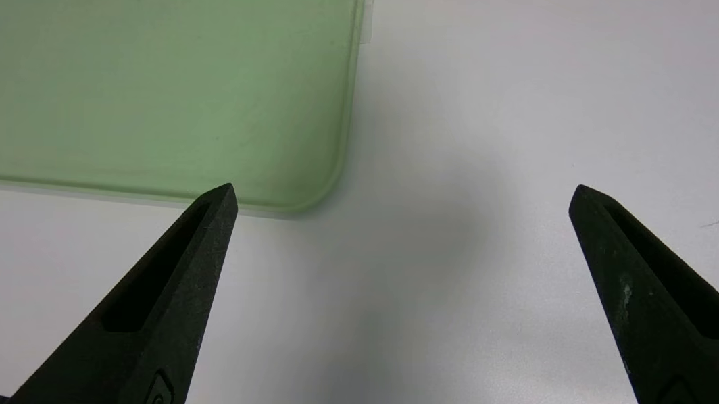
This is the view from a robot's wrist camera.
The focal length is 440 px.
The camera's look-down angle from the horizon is 74°.
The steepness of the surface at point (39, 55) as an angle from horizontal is 0°.
